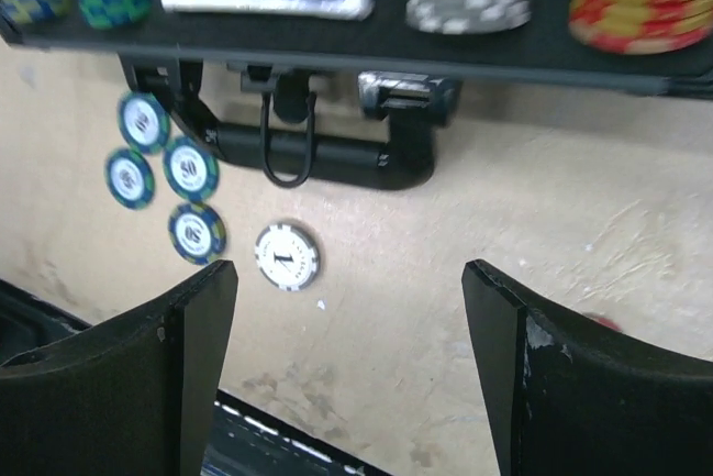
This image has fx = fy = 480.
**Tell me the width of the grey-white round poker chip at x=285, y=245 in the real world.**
Measured across, the grey-white round poker chip at x=285, y=245 comes to 39 mm.

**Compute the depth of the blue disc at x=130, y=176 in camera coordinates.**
The depth of the blue disc at x=130, y=176 is 304 mm.

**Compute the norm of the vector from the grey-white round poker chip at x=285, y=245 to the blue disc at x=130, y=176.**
The distance of the grey-white round poker chip at x=285, y=245 from the blue disc at x=130, y=176 is about 119 mm.

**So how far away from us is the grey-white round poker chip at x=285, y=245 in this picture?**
The distance from the camera to the grey-white round poker chip at x=285, y=245 is 267 mm.

